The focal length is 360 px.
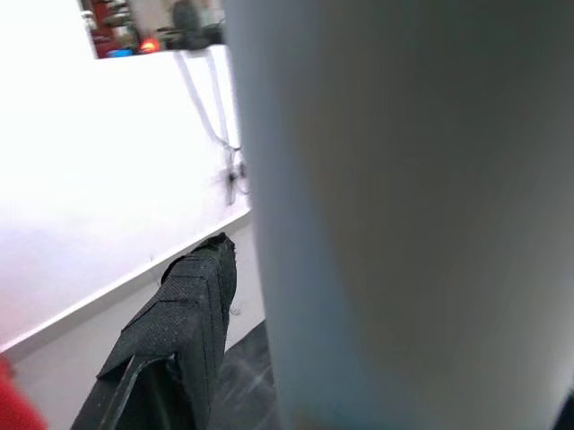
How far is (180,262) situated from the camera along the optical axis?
86 millimetres

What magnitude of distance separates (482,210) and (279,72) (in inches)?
1.09

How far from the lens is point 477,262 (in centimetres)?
4.4

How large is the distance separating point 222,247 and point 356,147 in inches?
2.56

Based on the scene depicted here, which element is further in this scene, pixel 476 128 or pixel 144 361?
pixel 144 361

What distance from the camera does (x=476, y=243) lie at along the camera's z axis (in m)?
0.042

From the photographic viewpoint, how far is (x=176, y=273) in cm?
8.1

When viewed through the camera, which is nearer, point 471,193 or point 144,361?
point 471,193

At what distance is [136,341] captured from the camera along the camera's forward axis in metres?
0.064

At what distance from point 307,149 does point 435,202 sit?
15 millimetres

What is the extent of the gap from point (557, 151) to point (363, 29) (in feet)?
0.080

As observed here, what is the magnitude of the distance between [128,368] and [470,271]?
0.174ft

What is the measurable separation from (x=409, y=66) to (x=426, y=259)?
22mm

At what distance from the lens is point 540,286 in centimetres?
4.5

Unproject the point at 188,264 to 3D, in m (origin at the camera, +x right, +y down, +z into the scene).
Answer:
(-0.023, 0.012, 0.086)

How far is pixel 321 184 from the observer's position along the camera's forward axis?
42 millimetres

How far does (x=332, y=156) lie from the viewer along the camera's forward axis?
0.132 feet

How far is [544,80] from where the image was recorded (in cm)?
3.5

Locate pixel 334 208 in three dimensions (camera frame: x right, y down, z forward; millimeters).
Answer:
(6, -1, 43)

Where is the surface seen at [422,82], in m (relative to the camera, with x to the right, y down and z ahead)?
(0.013, -0.013, 0.035)
